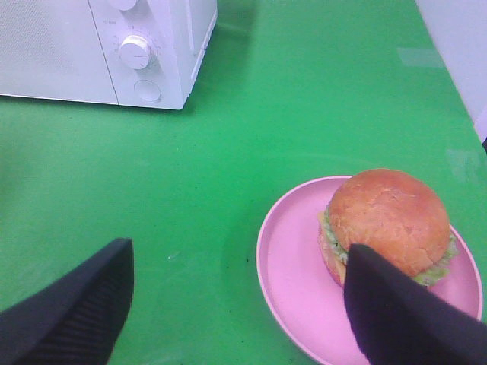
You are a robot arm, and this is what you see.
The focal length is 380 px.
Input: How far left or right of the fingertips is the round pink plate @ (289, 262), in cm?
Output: right 4.5 cm
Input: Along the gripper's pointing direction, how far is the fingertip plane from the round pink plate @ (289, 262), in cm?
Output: approx. 22.5 cm
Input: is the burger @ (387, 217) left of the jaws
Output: nope
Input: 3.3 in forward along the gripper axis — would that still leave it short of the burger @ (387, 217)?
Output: yep
